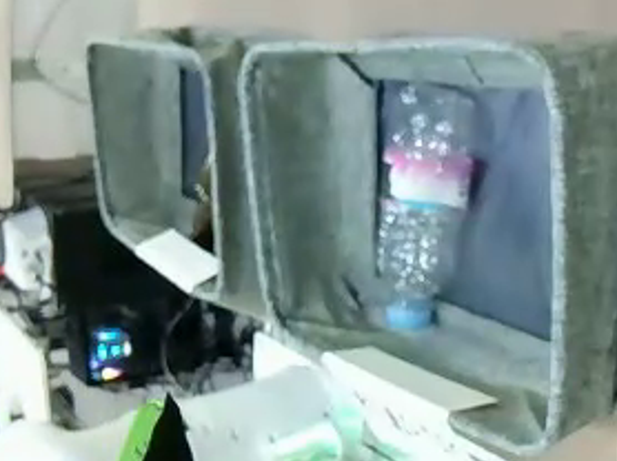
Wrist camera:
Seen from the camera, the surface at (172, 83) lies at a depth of 0.87 meters.
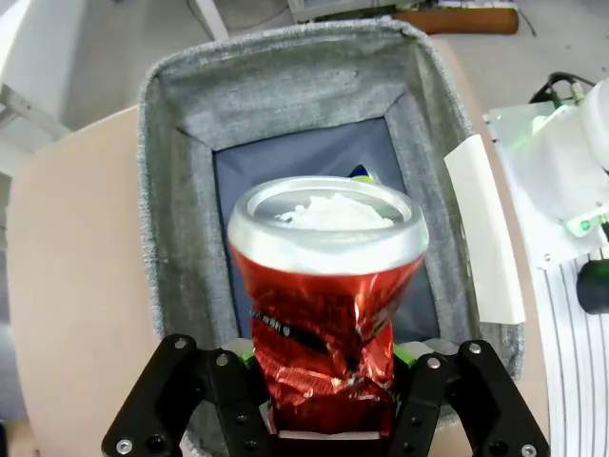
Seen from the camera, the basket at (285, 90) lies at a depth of 0.29 meters.
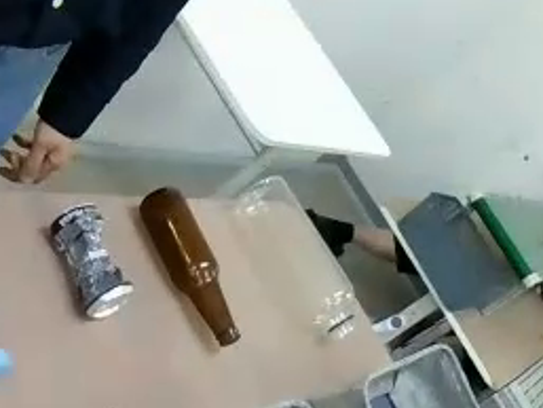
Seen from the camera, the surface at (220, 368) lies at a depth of 0.82 meters.
